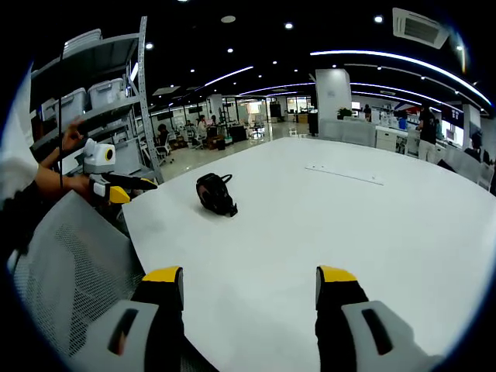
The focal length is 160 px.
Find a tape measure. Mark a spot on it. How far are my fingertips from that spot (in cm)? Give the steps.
Where the fingertips would meet: at (255, 266), depth ≈ 12.5 cm
Tape measure: at (215, 193), depth ≈ 34.9 cm
Ahead = object depth - fingertip depth = 34.9 - 12.5 = 22.4 cm
Right of the fingertips ≈ -8.2 cm
Down from the fingertips ≈ -5.8 cm
Distance = √(ahead² + right² + down²) = √(22.4² + (-8.2)² + (-5.8)²) = 24.5 cm
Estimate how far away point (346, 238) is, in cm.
24.9
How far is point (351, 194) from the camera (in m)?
0.372
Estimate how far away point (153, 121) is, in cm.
466.8
